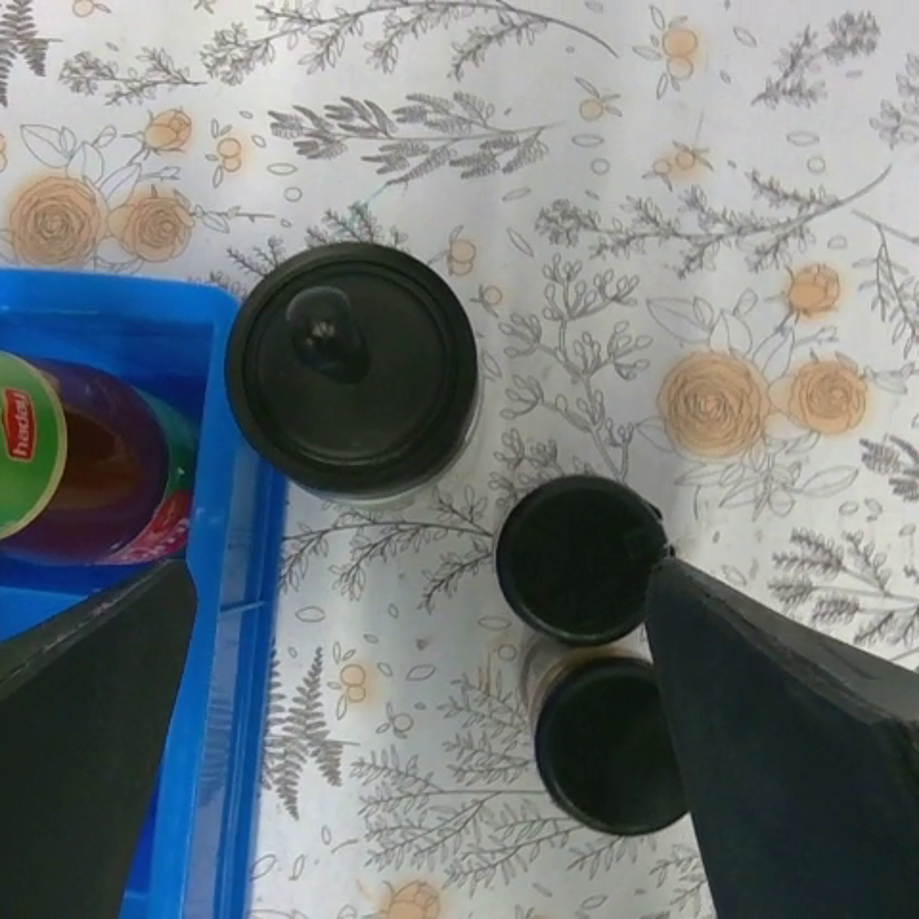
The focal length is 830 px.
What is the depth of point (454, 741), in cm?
29.6
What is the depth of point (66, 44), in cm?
33.0
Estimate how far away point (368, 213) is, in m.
0.32
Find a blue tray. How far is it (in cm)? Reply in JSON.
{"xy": [133, 326], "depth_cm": 23.6}
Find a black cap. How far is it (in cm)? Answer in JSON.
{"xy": [353, 353], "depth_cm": 16.7}
